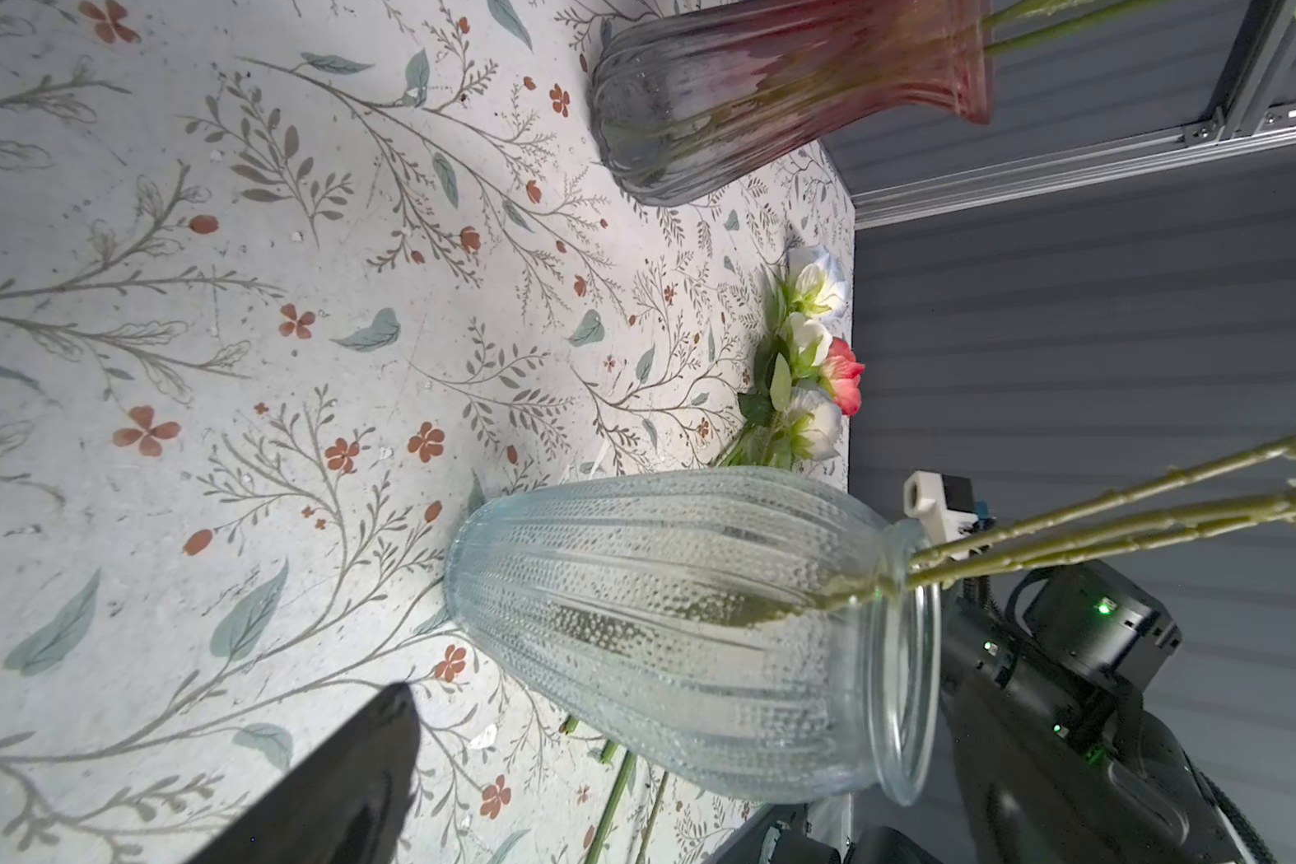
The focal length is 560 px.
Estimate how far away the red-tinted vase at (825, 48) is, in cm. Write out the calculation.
Actual size: about 20.9 cm
Edges: (592, 111), (981, 7)
Size in the image = sqrt((981 - 592)^2 + (111 - 7)^2) = 403 px
Depth = focal length * actual size / size in the image = 560 * 20.9 / 403 = 29.0 cm
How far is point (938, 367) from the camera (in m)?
0.819
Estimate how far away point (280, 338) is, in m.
0.201
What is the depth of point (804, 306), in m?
0.594
